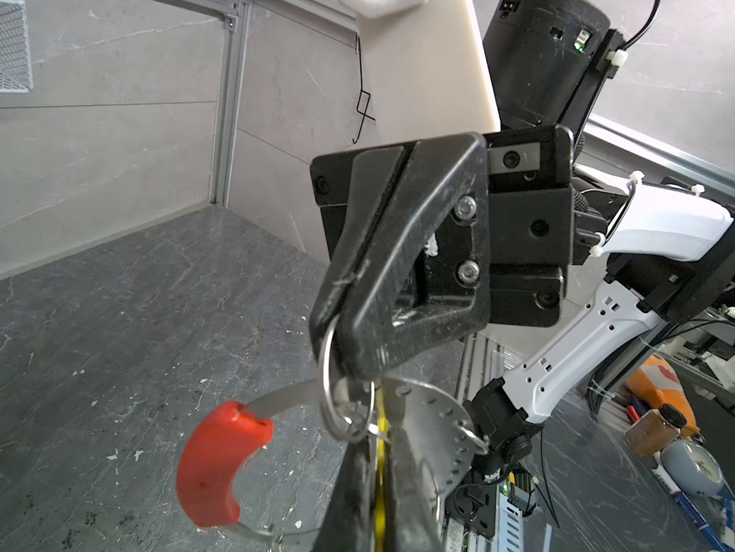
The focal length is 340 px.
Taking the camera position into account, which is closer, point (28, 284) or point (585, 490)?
point (28, 284)

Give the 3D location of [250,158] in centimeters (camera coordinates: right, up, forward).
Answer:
(-29.3, 28.0, 85.3)

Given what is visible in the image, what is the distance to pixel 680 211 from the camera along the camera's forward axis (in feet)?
0.965

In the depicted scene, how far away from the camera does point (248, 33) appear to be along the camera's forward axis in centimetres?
72.3

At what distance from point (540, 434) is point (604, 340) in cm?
30.2

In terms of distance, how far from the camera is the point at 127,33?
21.69 inches

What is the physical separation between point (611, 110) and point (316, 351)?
696 mm

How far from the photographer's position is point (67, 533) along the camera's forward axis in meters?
0.349

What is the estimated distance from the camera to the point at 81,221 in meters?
0.622

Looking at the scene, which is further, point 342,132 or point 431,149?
point 342,132

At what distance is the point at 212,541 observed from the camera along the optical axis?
0.376 m

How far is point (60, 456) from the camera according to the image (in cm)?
39.1

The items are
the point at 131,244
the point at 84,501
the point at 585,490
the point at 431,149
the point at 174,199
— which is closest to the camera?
the point at 431,149

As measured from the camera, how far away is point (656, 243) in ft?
0.998

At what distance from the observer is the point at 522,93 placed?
0.162m

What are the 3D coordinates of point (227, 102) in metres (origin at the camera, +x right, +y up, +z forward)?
(-0.325, 0.378, 0.782)

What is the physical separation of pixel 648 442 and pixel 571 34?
2.644 feet

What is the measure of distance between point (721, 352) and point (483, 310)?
4.750ft

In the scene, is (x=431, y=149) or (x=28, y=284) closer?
(x=431, y=149)

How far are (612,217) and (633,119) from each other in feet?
1.408

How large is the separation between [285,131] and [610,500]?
0.931m

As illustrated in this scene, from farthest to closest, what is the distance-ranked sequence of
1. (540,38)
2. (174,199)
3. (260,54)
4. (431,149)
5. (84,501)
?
1. (174,199)
2. (260,54)
3. (84,501)
4. (540,38)
5. (431,149)

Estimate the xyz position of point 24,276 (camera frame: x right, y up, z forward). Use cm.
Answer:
(-53.0, 0.1, 54.3)
